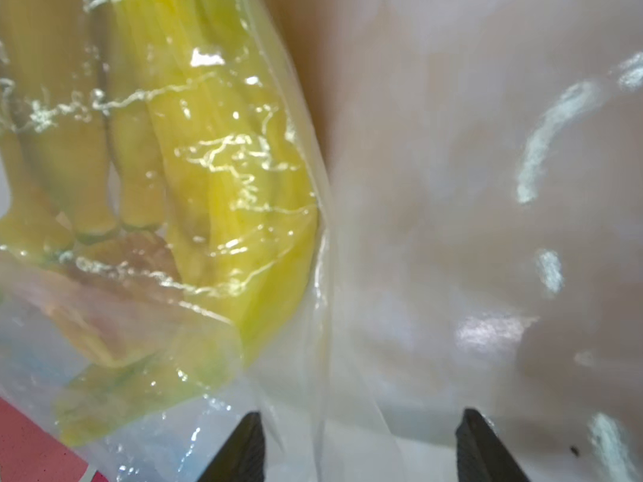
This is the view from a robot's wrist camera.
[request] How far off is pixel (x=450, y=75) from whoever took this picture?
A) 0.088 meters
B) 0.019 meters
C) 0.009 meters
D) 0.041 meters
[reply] A)
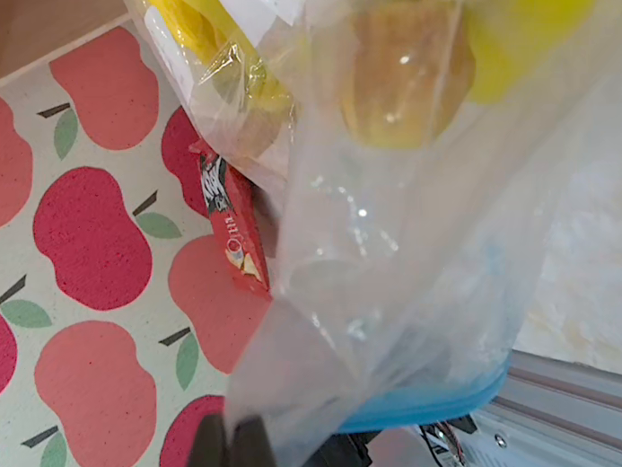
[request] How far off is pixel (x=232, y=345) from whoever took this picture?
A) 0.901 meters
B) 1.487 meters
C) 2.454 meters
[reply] A)
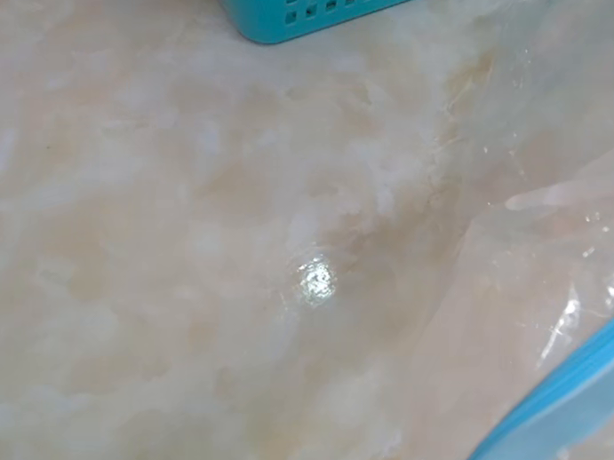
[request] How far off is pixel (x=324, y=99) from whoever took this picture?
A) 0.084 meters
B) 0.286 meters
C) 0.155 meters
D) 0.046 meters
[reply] B)
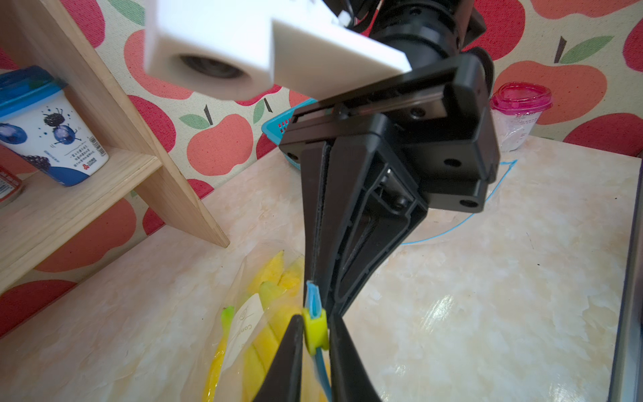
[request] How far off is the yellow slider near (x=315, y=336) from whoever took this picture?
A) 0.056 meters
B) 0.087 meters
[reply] B)
